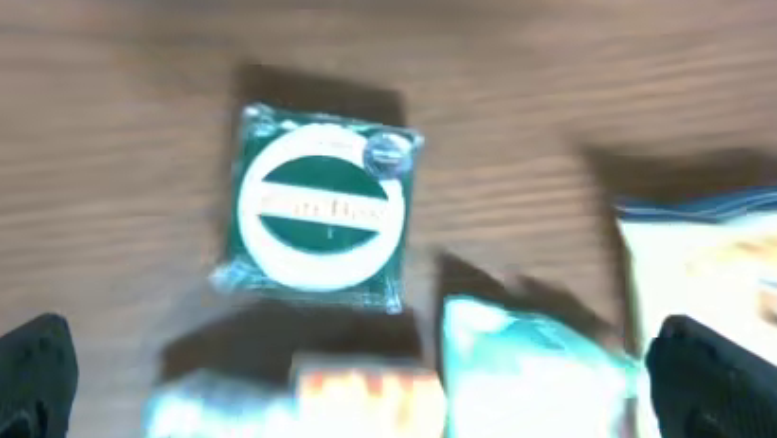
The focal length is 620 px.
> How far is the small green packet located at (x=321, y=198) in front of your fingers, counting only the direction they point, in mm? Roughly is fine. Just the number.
111
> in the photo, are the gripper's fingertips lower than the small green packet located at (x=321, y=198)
yes
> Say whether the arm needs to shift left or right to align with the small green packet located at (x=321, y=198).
left
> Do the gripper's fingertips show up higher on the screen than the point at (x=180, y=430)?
yes
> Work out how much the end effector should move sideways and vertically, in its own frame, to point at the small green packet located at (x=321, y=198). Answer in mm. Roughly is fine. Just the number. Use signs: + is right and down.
-12, 42
